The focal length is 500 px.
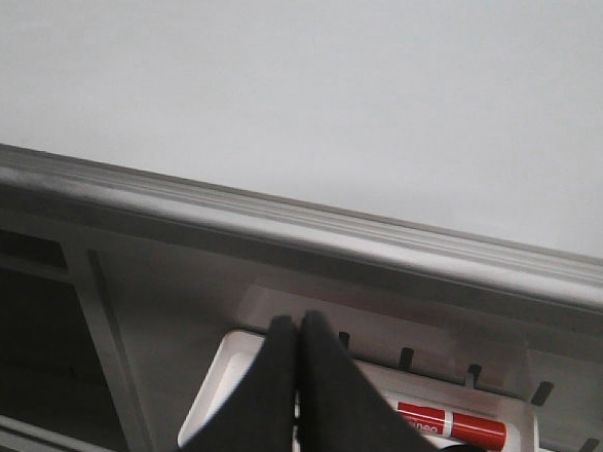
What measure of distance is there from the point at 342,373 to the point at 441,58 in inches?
7.17

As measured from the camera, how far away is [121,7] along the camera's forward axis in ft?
0.834

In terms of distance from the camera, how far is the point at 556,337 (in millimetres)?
245

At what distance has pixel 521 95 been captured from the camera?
221mm

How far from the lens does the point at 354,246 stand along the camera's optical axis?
23.0 cm

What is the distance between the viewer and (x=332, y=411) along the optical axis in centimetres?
7.5

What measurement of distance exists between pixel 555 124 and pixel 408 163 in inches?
2.51

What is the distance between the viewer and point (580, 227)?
0.714ft

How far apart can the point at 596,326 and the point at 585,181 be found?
0.216 ft

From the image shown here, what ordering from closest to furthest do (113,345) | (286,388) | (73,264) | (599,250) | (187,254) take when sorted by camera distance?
(286,388) < (599,250) < (187,254) < (73,264) < (113,345)

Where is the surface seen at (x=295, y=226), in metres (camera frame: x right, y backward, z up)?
(-0.003, -0.236, 0.000)

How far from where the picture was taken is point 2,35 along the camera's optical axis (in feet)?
0.876

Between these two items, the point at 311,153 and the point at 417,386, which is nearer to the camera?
the point at 311,153

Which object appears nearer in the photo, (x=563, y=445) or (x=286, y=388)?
(x=286, y=388)

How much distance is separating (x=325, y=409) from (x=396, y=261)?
15.7 centimetres

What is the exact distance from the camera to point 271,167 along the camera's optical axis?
24.3 centimetres

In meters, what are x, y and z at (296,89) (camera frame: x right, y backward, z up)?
(-0.002, -0.240, 0.065)

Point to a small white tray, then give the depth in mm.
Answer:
(221,384), 332 mm
